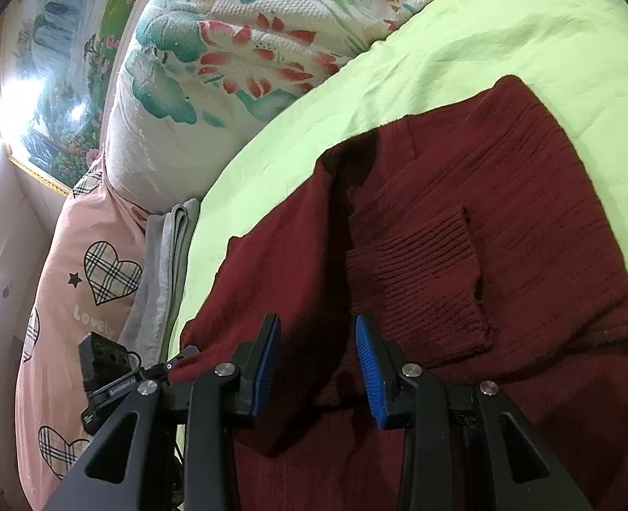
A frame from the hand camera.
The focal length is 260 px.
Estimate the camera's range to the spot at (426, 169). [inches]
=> 6.3 in
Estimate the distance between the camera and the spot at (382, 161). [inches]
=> 7.9 in
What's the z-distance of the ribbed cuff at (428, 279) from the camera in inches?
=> 5.1 in
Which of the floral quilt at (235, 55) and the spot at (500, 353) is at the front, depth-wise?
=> the spot at (500, 353)
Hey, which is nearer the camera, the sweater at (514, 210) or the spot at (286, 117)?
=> the sweater at (514, 210)
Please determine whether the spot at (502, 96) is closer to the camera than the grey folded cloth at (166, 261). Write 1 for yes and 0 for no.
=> 1
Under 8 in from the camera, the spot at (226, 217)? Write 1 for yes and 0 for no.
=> 0
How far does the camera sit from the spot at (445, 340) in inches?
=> 4.3 in
